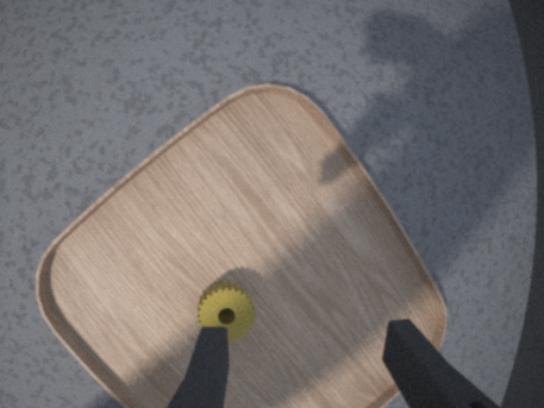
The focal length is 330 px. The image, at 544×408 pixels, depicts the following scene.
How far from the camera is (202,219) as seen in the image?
226 millimetres

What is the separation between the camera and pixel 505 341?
295mm

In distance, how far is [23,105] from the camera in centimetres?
20.1

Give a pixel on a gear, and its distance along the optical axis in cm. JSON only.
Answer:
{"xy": [226, 300], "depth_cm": 20.7}

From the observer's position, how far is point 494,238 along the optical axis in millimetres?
287

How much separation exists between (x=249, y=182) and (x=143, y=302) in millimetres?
115

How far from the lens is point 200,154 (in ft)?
0.743

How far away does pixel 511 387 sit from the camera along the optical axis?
133.8cm

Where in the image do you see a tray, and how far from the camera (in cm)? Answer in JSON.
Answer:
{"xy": [262, 234], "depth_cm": 23.5}

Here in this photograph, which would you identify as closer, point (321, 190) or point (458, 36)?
point (321, 190)

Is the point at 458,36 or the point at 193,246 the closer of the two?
the point at 193,246

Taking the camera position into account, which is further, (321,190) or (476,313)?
(476,313)

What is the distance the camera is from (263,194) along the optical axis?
23.5 centimetres

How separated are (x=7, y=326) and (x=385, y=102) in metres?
0.362

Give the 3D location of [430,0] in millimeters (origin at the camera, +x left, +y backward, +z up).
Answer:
(-167, -276, 212)

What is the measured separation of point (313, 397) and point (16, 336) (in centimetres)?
25.3

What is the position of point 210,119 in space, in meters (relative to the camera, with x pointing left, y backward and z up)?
(0.043, -0.228, 0.060)

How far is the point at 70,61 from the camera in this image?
20.9 centimetres

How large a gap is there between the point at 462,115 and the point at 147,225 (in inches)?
11.58
